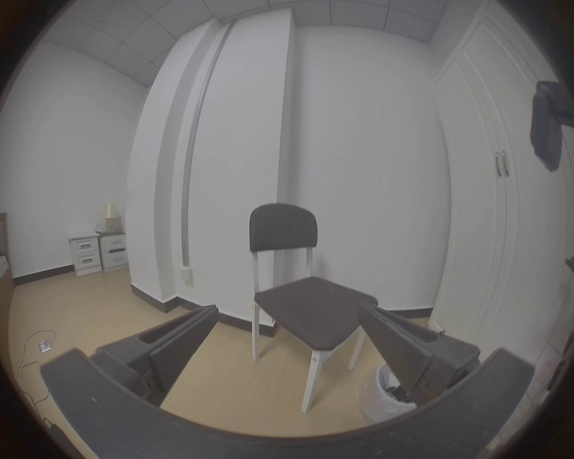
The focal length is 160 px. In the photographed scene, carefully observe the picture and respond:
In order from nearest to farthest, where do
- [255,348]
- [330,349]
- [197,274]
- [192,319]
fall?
[192,319]
[330,349]
[255,348]
[197,274]

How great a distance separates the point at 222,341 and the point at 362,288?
3.226ft

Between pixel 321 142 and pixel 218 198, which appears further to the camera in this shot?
pixel 321 142

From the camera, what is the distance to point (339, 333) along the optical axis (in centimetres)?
36.4

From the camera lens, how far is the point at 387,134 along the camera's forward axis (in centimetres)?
86.3

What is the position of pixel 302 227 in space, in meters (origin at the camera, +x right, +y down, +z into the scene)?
(0.074, -0.013, 0.741)

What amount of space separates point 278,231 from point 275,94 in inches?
31.84

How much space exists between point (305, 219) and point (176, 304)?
1.176 meters

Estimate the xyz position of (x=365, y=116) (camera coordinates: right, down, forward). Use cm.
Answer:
(56.2, -81.2, 88.1)

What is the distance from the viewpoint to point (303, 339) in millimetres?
353

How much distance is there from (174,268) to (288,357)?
3.226 ft

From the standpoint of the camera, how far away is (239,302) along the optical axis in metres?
0.883

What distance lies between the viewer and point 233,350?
0.699m

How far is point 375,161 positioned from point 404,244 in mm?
600

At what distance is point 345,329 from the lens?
1.240ft

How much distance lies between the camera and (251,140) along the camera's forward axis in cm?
78.4

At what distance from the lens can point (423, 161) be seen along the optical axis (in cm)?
82.2

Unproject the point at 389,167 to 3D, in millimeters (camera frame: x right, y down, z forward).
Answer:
(695, -426, 886)

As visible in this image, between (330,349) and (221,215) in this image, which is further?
(221,215)

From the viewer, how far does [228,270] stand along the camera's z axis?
34.65 inches

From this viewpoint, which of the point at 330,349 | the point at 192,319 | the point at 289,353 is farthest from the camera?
the point at 289,353

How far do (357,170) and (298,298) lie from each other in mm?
869
